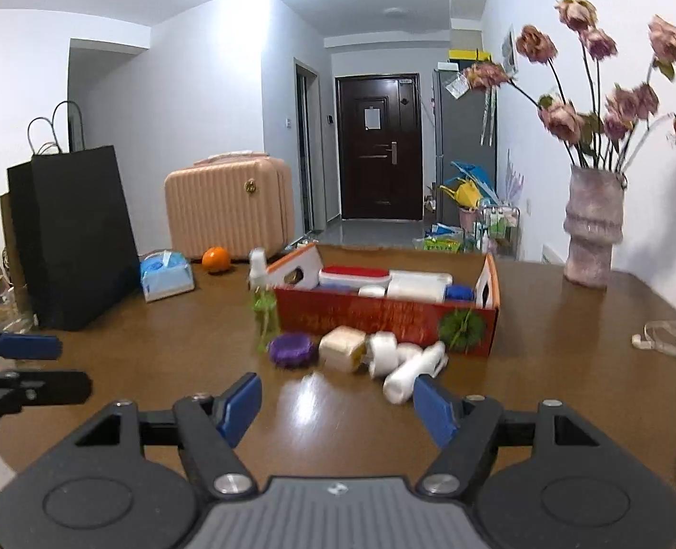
Is the pink suitcase @ x=228, y=205 located more distant from the camera compared to the orange cardboard box @ x=386, y=320? (yes/no)
=> Yes
How far from the camera would you say the beige block @ x=344, y=348 is? Round it. Answer in a sentence.
=> The camera is separated from the beige block @ x=344, y=348 by 37 centimetres.
How much distance separates the camera from the green spray bottle @ x=264, y=308? Round it. Answer in a sentence.
=> The depth of the green spray bottle @ x=264, y=308 is 41 centimetres.
Which of point x=412, y=244 and the black paper bag @ x=76, y=239 is the camera farther from? Answer in a sentence.
=> Looking at point x=412, y=244 and the black paper bag @ x=76, y=239, the one further back is point x=412, y=244.
Say how much deeper the tissue pack @ x=166, y=274 sits than the white tape roll @ x=382, y=352. Round it. Answer in a sentence.
=> Measured from the camera, the tissue pack @ x=166, y=274 sits behind the white tape roll @ x=382, y=352 by 26 centimetres.
Where along the depth axis is point x=547, y=251, counting from the camera? Round it. Answer in a sentence.
=> The estimated depth of point x=547, y=251 from the camera is 142 centimetres.
From this vantage point, how far off is point x=191, y=129? Round it. Answer in a sentence.
=> Point x=191, y=129 has a depth from the camera of 291 centimetres.
distance from the black paper bag @ x=76, y=239 to the orange cardboard box @ x=386, y=320? Round it. Answer in a sentence.
=> The segment joining the black paper bag @ x=76, y=239 and the orange cardboard box @ x=386, y=320 has a length of 55 centimetres.
